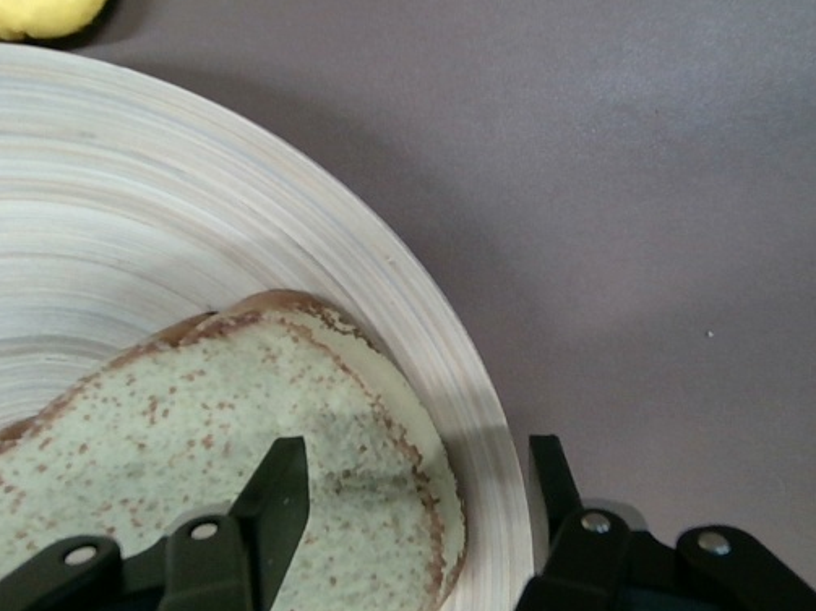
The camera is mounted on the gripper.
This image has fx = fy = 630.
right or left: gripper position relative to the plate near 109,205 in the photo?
Right.
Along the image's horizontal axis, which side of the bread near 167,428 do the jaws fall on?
Right.
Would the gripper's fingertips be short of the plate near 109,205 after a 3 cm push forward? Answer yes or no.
No.
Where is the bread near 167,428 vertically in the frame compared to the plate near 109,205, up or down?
Down.
